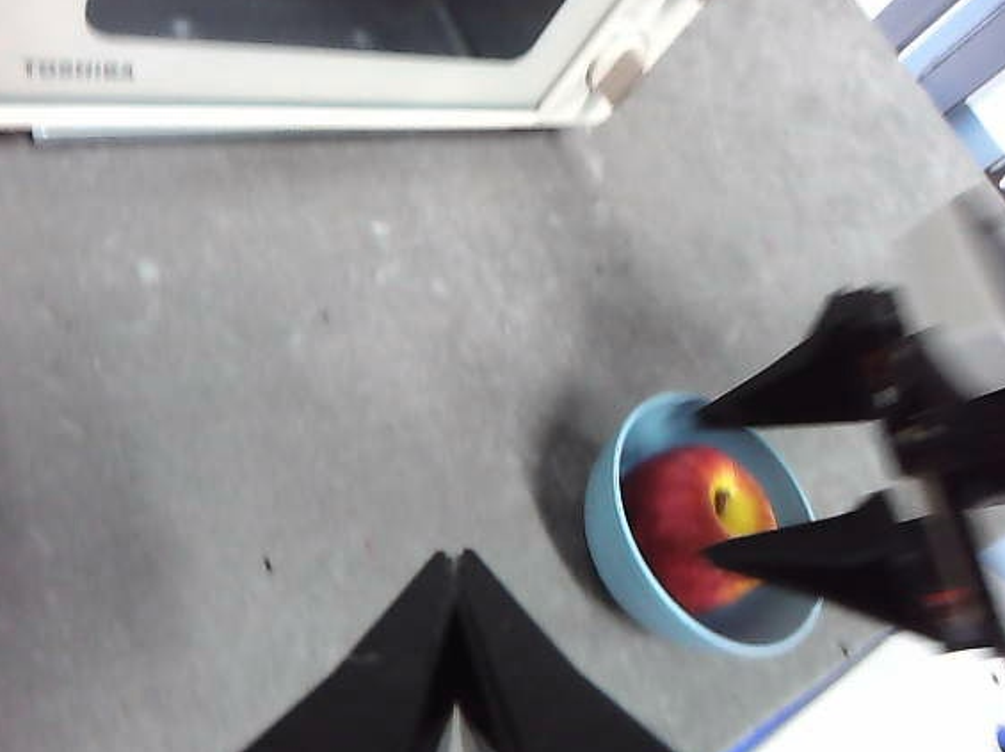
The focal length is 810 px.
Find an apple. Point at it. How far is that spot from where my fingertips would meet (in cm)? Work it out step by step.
Where the fingertips would meet: pixel (463, 572), depth ≈ 12.3 cm
Apple: pixel (689, 500), depth ≈ 35.9 cm
Forward = object depth − fingertip depth = 35.9 − 12.3 = 23.6 cm
Right of the fingertips ≈ 10.2 cm
Down from the fingertips ≈ 2.5 cm
Total distance = √(forward² + right² + down²) = √(23.6² + 10.2² + 2.5²) = 25.8 cm
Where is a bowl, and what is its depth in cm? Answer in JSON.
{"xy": [769, 621], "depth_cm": 36.3}
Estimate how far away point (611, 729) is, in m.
0.073
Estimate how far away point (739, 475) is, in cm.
37.3
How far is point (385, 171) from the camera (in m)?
0.455
